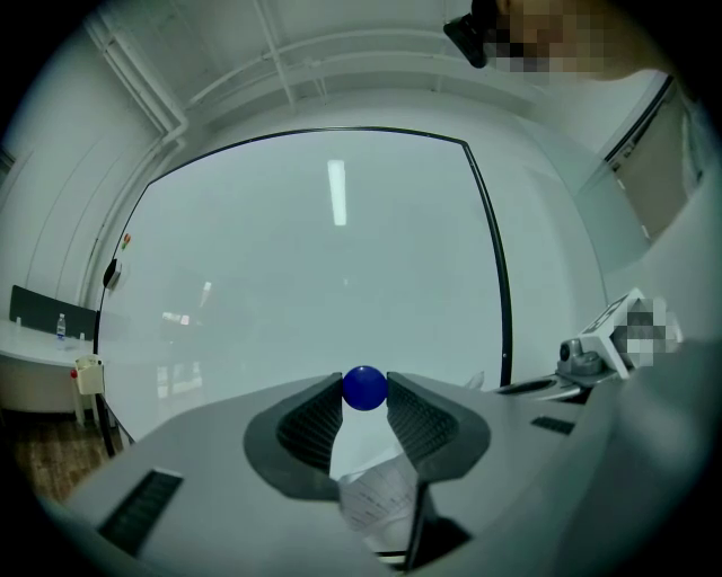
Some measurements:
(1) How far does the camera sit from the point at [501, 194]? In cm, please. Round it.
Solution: 27
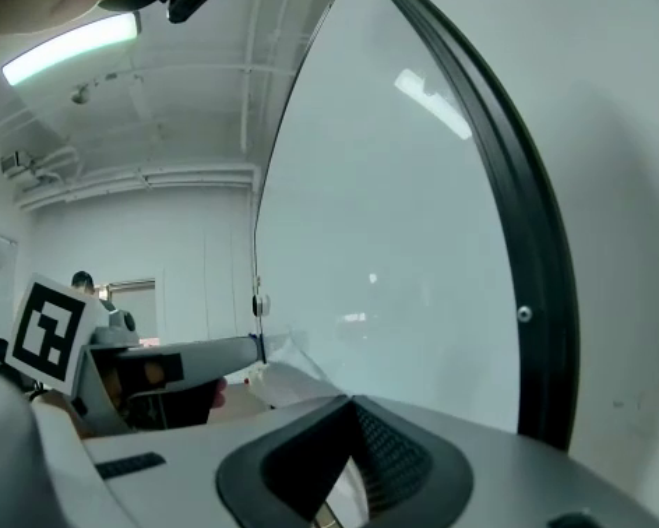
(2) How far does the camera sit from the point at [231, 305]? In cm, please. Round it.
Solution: 204
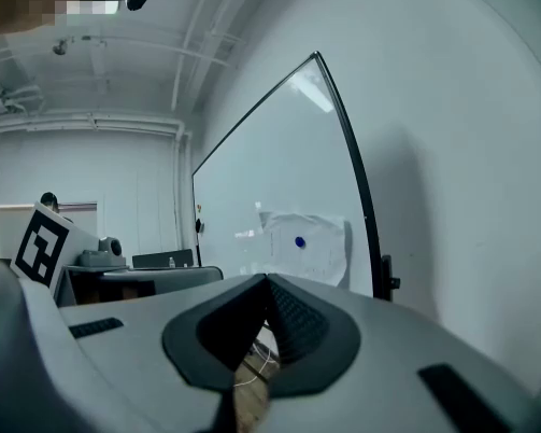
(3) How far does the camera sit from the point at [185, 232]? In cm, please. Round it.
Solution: 205
